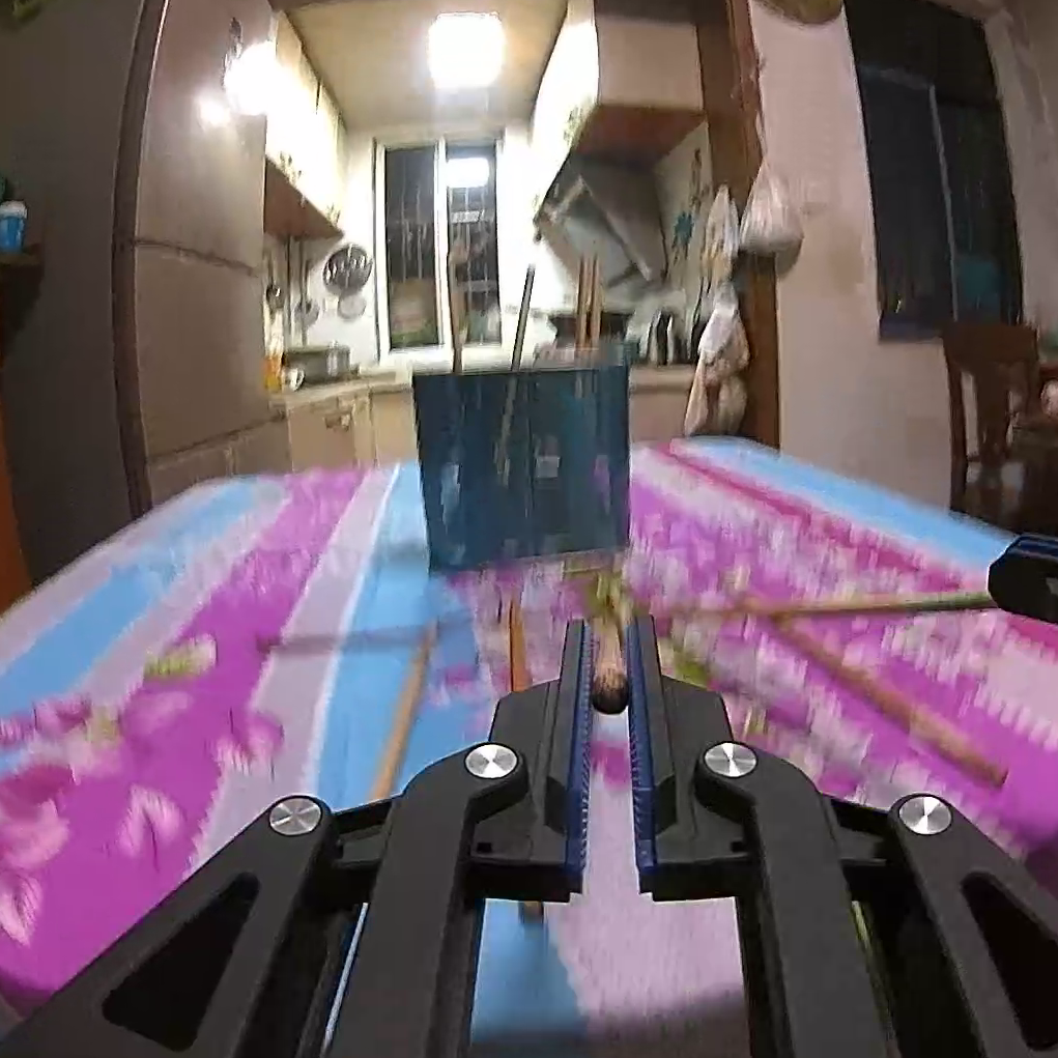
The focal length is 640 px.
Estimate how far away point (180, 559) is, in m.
0.445
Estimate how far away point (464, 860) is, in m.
0.063
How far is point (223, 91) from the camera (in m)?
0.948
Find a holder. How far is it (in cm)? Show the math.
Pixel: (519, 469)
Edge pixels: (420, 476), (629, 451)
Size in the image = √((629 - 420)² + (476 - 451)²) = 210 px
Real size ≈ 14.3 cm
Depth = focal length × real size / size in the image = 640 × 14.3 / 210 = 43.6 cm
